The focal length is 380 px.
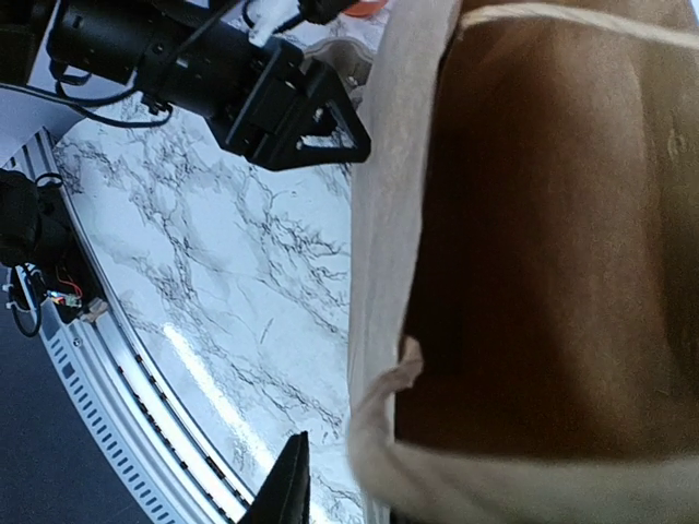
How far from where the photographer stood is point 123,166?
42.4 centimetres

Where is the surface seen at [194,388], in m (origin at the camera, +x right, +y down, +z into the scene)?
(-0.151, 0.135, 0.358)

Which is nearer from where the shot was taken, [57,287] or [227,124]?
[227,124]

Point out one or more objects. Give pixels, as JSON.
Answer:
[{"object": "bag", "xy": [546, 274]}]

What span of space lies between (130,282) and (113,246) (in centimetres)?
5.4

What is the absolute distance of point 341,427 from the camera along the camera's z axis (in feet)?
1.153

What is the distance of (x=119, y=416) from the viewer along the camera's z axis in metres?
0.346

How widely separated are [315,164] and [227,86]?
71mm

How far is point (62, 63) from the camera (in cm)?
14.3

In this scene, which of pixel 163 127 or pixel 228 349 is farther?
pixel 163 127

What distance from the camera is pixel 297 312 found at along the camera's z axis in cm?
38.1

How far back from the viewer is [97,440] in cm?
33.8

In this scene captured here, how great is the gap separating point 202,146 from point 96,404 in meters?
0.335

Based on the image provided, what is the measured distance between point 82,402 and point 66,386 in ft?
0.102

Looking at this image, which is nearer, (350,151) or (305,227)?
(350,151)

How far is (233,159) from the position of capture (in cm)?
42.5

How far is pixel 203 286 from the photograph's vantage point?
0.386 m

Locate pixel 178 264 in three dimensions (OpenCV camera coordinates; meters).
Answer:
(-0.179, 0.007, 0.392)
